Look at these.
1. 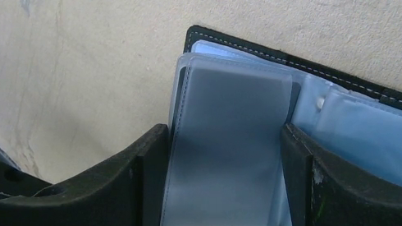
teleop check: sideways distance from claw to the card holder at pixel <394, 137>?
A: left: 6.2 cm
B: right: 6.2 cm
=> B
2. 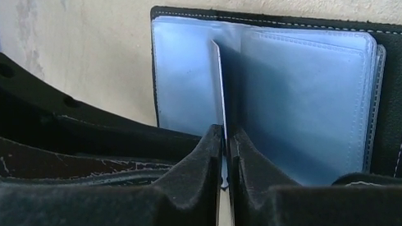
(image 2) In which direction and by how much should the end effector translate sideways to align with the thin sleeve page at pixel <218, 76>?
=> Left: 0.3 cm.
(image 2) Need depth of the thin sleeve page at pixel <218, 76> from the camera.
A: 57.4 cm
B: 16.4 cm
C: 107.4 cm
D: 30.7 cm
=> B
